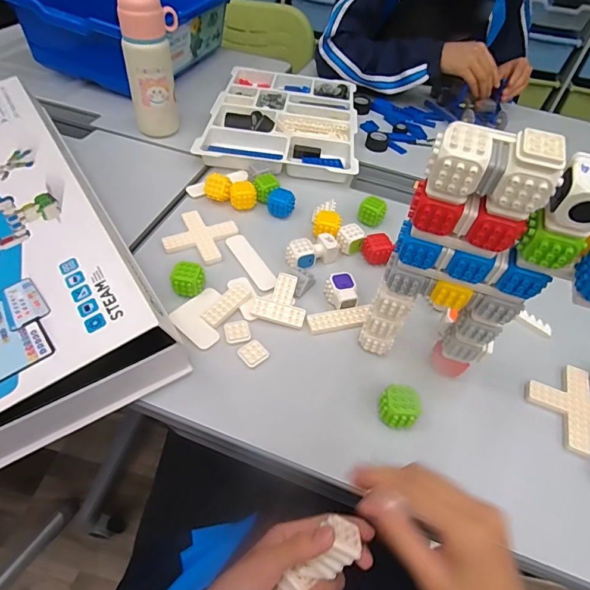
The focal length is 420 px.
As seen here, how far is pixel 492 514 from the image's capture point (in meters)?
0.264

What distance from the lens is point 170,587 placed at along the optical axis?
43.1 cm

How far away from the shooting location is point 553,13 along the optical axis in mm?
1856

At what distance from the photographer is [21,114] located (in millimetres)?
563

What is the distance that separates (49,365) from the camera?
33.8cm

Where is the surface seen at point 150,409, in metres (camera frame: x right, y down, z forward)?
(-0.144, 0.115, 0.416)

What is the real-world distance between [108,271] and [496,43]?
3.749 ft

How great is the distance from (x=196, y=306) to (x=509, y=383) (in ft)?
1.212

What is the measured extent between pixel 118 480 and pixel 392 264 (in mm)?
814

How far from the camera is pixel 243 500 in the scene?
0.495 metres

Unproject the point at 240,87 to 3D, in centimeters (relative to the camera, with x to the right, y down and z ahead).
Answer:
(-11.2, -42.4, 84.7)

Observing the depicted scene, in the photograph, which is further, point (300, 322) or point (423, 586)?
point (300, 322)

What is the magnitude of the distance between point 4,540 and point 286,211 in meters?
0.879

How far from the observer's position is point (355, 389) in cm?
45.4

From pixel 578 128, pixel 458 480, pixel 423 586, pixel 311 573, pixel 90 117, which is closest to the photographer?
pixel 423 586

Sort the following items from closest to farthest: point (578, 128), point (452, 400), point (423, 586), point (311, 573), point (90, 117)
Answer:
point (423, 586)
point (311, 573)
point (452, 400)
point (90, 117)
point (578, 128)

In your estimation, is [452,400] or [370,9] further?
[370,9]

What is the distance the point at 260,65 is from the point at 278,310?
86.4cm

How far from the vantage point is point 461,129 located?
0.855 ft

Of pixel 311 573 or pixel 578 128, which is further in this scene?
pixel 578 128

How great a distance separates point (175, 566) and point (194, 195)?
0.482 meters

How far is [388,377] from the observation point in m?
0.461

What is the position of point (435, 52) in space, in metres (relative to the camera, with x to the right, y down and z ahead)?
(0.284, -0.490, 0.837)
